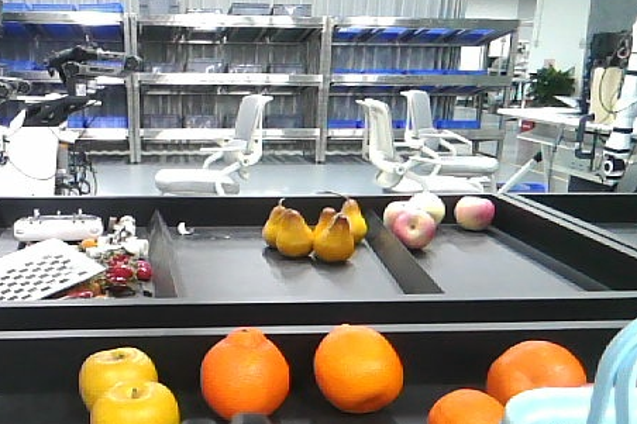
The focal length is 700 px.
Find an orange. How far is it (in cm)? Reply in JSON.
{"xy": [357, 362], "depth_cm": 71.5}
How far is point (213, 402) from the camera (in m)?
0.720
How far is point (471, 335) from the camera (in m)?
0.821
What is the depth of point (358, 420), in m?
0.747
